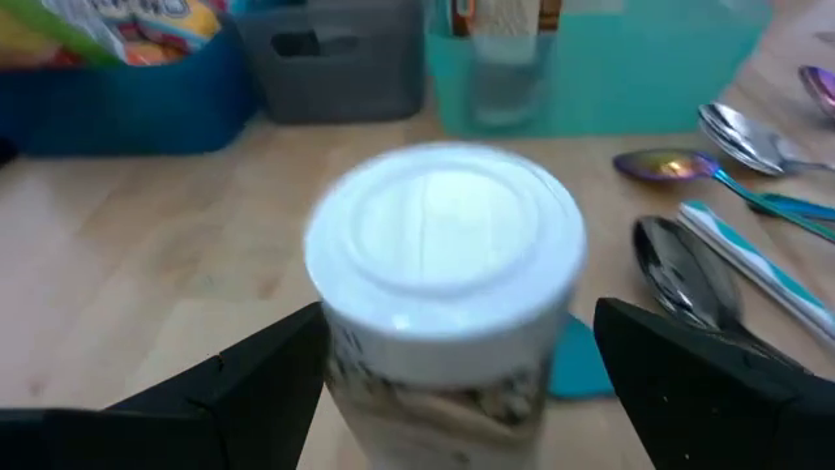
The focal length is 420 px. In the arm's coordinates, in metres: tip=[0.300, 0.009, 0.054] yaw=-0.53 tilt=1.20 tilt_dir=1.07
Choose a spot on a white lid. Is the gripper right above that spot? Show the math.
White lid: pixel (445, 239)
Going straight down, the gripper lands at: (459, 312)
Offset right in the image ≈ -0.003 m
Offset up in the image ≈ -0.007 m, ignoring height (the point only appears above the landing spot because of the viewpoint)
Image right, in the arm's axes = (cos(yaw), sin(yaw)) = (cos(-0.53), sin(-0.53)) = (0.863, -0.506)
Image up, in the arm's axes = (-sin(yaw), cos(yaw)) = (0.506, 0.863)
Move = offset right · image right + offset up · image up = -0.003 · (0.863, -0.506) + (-0.007) · (0.506, 0.863) = (-0.006, -0.005) m
Goal = tip + move = (0.300, 0.009) + (-0.006, -0.005) = (0.294, 0.004) m
Length of the move = √((-0.006)² + (-0.005)²) = 0.008 m
Lined up (within 0.02 m)? 0.008 < 0.02, so yes
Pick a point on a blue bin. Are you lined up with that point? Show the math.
Blue bin: pixel (633, 64)
Going straight down, the gripper lands at: (459, 312)
Offset right in the image ≈ 0.109 m
Offset up in the image ≈ 0.170 m
Image right, in the arm's axes = (cos(yaw), sin(yaw)) = (cos(-0.53), sin(-0.53)) = (0.863, -0.506)
Image up, in the arm's axes = (-sin(yaw), cos(yaw)) = (0.506, 0.863)
Move = offset right · image right + offset up · image up = 0.109 · (0.863, -0.506) + 0.170 · (0.506, 0.863) = (0.180, 0.092) m
Goal = tip + move = (0.300, 0.009) + (0.180, 0.092) = (0.480, 0.101) m
Length of the move = √(0.180² + 0.092²) = 0.202 m
Lined up (within 0.02 m)? 0.202 ≥ 0.02, so no
